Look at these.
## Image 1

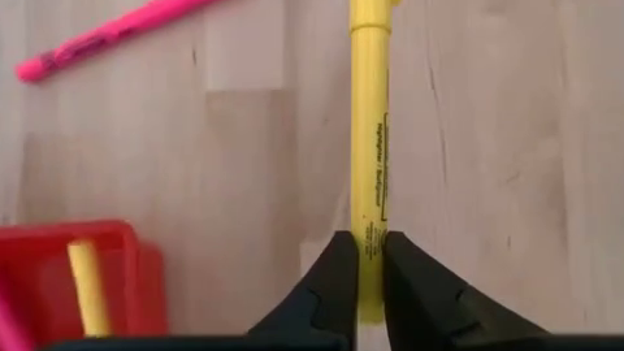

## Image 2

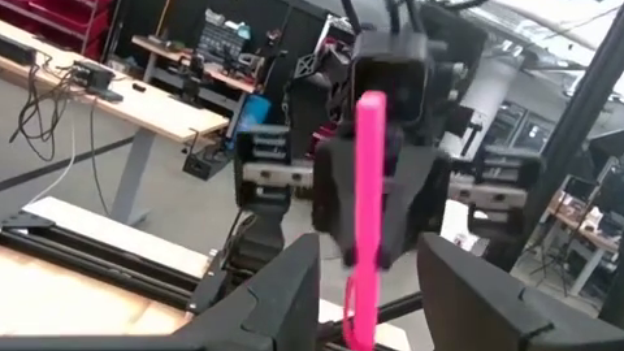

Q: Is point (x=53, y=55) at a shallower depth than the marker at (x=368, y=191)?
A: No.
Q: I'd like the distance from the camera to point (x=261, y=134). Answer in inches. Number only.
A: 10.3
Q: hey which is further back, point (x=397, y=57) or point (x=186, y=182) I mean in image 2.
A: point (x=186, y=182)
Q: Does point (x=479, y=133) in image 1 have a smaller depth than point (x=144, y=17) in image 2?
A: Yes.
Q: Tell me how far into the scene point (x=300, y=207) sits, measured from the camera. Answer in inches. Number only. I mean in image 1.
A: 8.4
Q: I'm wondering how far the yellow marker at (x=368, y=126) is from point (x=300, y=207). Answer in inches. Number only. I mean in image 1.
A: 4.7
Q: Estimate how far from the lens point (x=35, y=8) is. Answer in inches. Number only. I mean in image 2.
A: 154.8
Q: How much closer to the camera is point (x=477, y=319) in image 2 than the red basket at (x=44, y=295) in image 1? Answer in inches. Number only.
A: 5.5
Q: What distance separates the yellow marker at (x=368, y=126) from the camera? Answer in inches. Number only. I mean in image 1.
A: 4.0
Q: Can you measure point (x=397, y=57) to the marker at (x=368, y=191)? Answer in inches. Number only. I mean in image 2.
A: 4.2
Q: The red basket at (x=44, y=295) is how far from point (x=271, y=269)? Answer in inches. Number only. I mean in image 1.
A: 4.4
